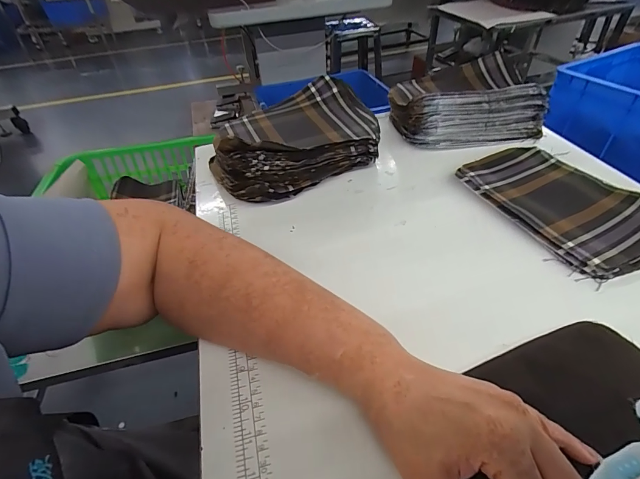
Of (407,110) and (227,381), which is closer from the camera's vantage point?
(227,381)

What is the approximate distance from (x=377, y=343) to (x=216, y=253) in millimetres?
138

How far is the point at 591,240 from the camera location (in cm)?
35.4

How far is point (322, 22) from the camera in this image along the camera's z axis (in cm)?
150.4

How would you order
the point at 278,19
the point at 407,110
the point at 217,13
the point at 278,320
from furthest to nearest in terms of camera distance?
the point at 278,19, the point at 217,13, the point at 407,110, the point at 278,320

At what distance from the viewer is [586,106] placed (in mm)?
876

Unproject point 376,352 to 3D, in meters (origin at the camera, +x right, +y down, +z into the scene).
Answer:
(0.038, 0.075, 0.228)

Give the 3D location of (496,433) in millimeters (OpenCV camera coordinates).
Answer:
(91, 101, 179)

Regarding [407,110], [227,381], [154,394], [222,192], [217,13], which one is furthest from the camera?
[217,13]

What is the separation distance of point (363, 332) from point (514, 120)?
1.408 ft

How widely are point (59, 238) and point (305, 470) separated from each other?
22.6 centimetres

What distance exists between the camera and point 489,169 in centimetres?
44.8

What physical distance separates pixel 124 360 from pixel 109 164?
466mm

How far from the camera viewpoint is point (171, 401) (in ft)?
3.384

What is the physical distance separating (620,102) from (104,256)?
1.076m

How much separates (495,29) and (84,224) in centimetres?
190.7

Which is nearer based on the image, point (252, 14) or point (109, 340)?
point (109, 340)

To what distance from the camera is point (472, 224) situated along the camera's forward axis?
0.396m

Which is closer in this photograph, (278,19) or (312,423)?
(312,423)

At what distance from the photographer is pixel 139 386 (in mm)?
1032

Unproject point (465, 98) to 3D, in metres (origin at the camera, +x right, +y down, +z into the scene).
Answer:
(0.200, -0.193, 0.475)

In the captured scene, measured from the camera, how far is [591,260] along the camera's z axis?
0.332 metres

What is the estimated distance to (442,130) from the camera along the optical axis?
0.489m
